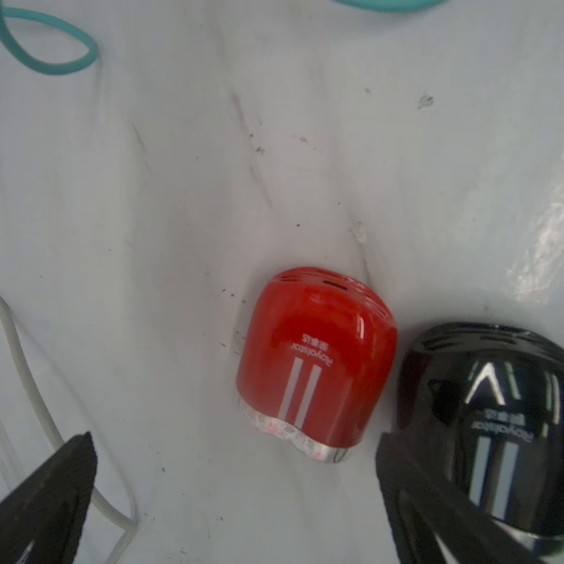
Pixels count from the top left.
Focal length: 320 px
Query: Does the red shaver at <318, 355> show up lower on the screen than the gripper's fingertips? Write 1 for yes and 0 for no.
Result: 0
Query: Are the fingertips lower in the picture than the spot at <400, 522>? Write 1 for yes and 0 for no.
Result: 0
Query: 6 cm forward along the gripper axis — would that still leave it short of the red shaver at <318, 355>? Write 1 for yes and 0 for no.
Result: 0
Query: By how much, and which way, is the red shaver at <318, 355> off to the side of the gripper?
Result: 2.9 cm to the right
